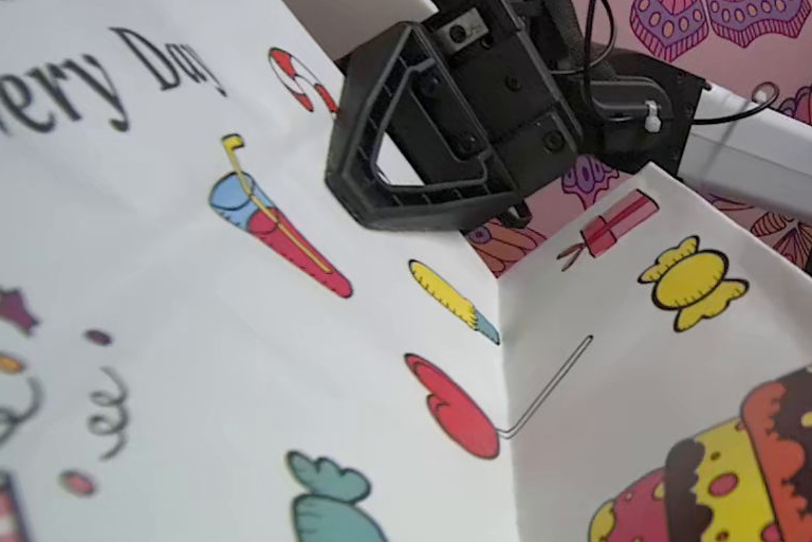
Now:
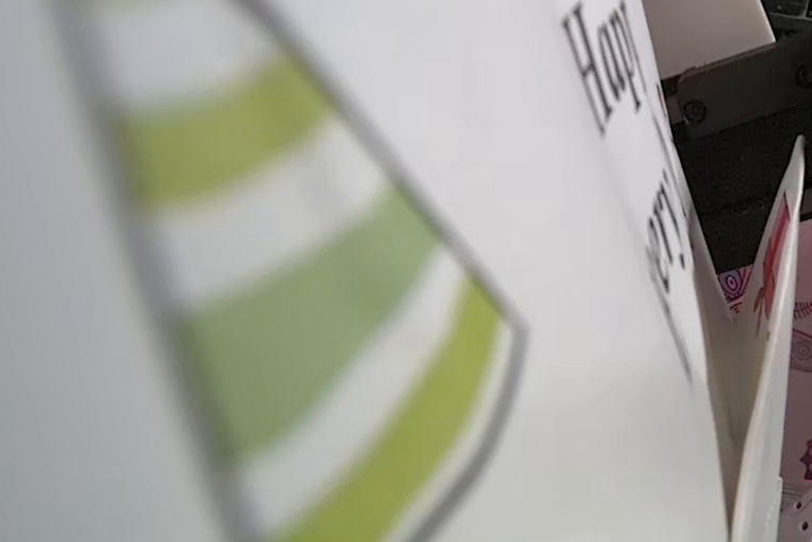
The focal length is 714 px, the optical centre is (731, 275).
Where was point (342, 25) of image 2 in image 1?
out of view
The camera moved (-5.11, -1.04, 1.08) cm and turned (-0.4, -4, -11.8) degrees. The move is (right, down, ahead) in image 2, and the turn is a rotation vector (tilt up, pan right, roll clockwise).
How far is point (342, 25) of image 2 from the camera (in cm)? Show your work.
Same point in image 1: out of view, so can't triangulate
Depth by eye ≈ 4.3 cm
